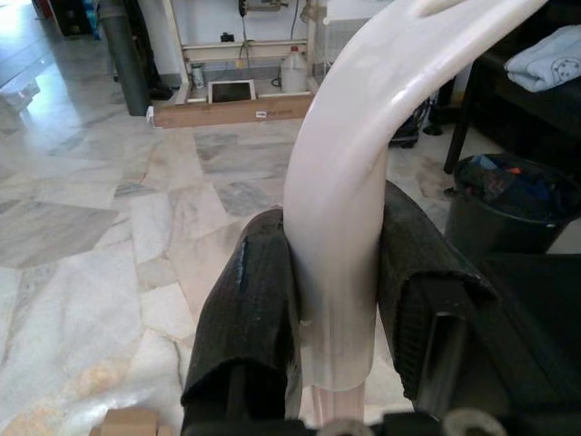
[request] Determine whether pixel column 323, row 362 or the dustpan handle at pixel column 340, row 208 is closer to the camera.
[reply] It looks like the dustpan handle at pixel column 340, row 208 is nearer.
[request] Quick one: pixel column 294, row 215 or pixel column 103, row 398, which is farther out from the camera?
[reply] Pixel column 103, row 398.
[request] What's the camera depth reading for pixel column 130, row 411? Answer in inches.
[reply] I'd say 27.1 inches.
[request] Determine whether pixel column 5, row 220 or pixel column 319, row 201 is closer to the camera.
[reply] Should be pixel column 319, row 201.
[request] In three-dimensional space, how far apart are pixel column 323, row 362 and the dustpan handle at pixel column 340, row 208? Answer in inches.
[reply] I'd say 1.8 inches.
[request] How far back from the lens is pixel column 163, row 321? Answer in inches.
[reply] About 35.0 inches.
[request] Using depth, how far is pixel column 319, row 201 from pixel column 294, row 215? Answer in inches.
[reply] Just about 0.3 inches.
